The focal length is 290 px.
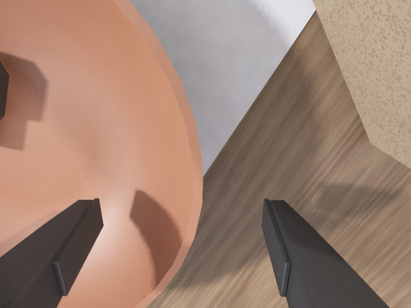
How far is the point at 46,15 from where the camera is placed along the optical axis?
3.92 inches

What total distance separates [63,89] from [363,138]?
0.13 m

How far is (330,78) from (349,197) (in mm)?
59

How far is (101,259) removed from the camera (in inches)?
5.16

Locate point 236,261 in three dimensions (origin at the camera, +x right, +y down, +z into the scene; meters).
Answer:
(0.017, 0.057, 0.155)

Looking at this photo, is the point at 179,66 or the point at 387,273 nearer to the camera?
the point at 179,66

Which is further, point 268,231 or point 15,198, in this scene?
point 15,198

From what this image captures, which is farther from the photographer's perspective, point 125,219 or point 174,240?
point 125,219

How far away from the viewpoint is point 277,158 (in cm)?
13.3

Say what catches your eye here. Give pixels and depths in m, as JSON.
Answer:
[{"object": "bowl", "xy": [93, 140], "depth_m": 0.124}]

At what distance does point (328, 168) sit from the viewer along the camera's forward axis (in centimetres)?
13.5

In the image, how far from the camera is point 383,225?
14.7cm

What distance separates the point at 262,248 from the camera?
15.2cm

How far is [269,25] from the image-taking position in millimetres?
111

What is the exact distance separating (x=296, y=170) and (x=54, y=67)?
11.1 centimetres

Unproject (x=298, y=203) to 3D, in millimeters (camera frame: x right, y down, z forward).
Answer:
(46, 24, 142)

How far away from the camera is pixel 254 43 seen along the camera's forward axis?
114 mm

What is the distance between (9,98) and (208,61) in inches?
3.21
